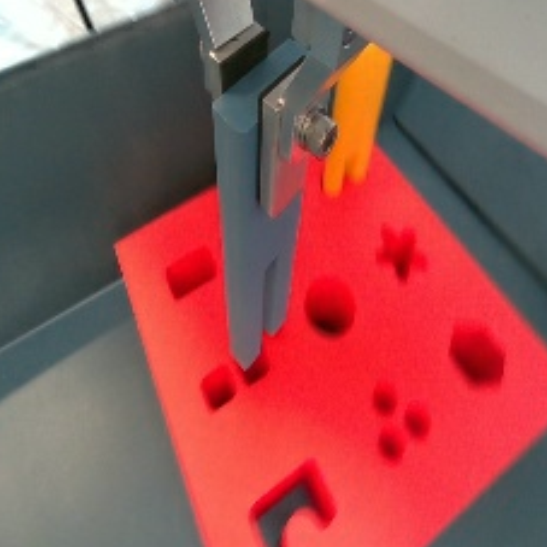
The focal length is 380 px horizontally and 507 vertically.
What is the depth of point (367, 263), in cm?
27.6
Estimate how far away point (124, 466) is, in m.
0.266
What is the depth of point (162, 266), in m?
0.282
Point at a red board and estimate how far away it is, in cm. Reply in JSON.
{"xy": [398, 381], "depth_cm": 23.5}
